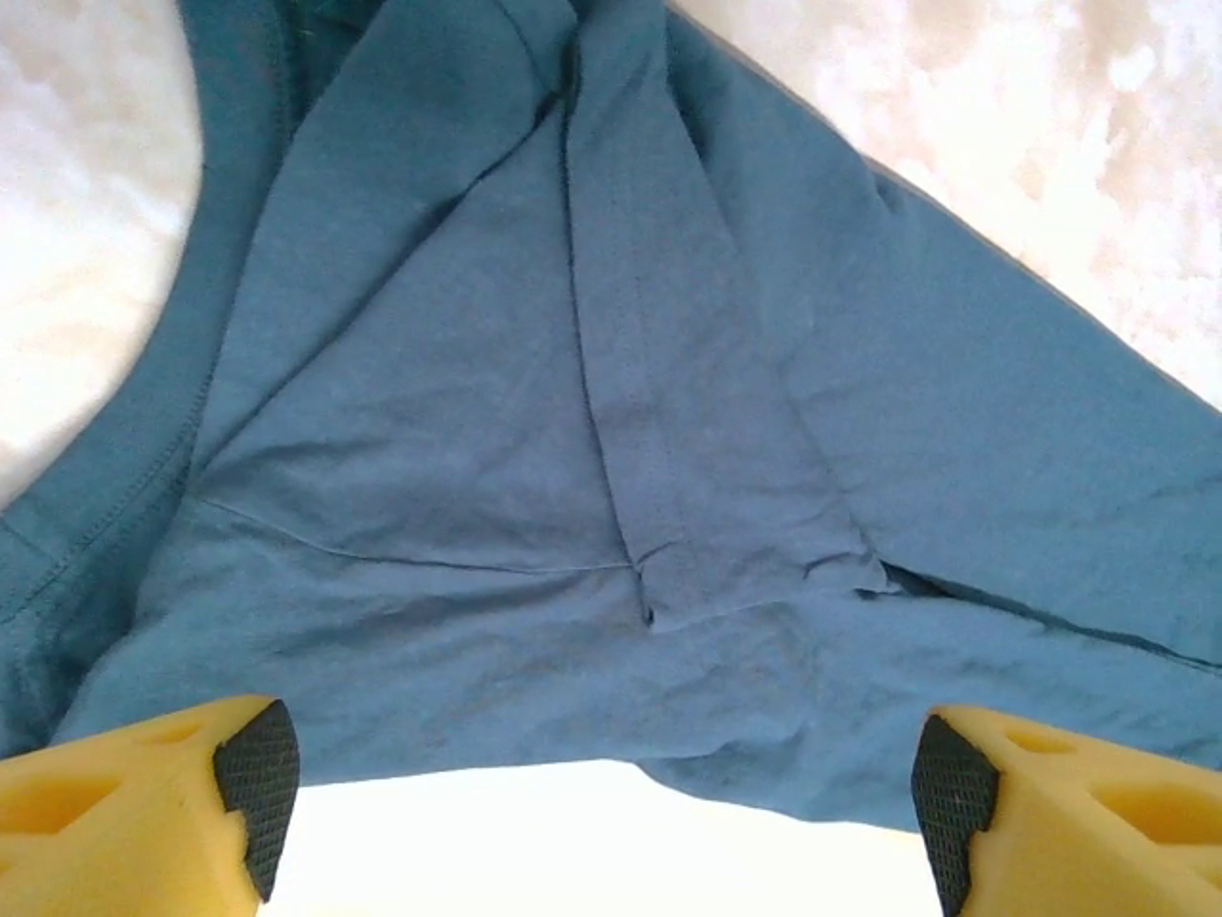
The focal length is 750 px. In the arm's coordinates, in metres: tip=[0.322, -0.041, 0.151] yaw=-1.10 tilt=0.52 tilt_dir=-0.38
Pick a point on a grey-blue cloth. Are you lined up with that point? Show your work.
Grey-blue cloth: at (566, 419)
Spot straight below the gripper: (418, 529)
Gap right in the image ≈ 0.046 m
Gap up in the image ≈ 0.031 m
Image right, in the arm's axes = (cos(yaw), sin(yaw)) = (cos(-1.10), sin(-1.10)) = (0.454, -0.891)
Image up, in the arm's axes = (-sin(yaw), cos(yaw)) = (0.891, 0.454)
Move = gap right × image right + gap up × image up = 0.046 × (0.454, -0.891) + 0.031 × (0.891, 0.454) = (0.049, -0.027) m
New position = tip + move = (0.322, -0.041) + (0.049, -0.027) = (0.371, -0.068) m
Length of the move = √(0.049² + (-0.027)²) = 0.056 m
Lined up (within 0.02 m)? 0.056 ≥ 0.02, so no
